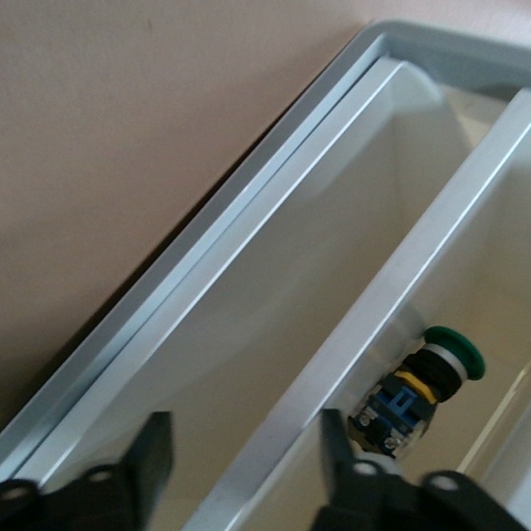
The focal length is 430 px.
The straight-line distance between the gripper tips and the green-capped button @ (426, 382) is 11.2 centimetres.
Straight-line range from the fingertips to the lowest drawer @ (249, 365): 6.3 centimetres.
